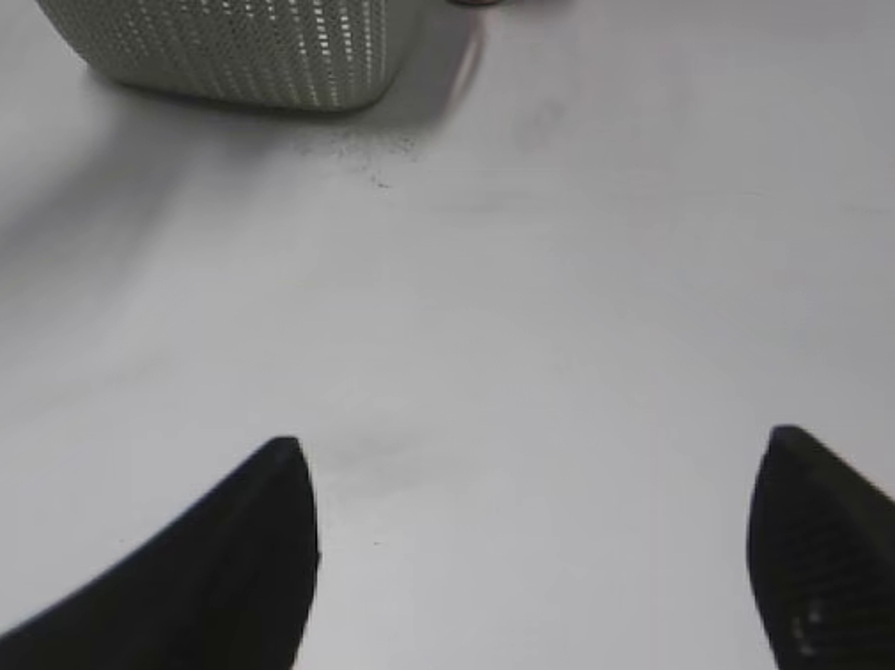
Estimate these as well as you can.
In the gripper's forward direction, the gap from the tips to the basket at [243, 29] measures 13.2 inches.
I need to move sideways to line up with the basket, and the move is 5.2 inches to the left.
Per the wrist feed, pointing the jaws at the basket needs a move up.
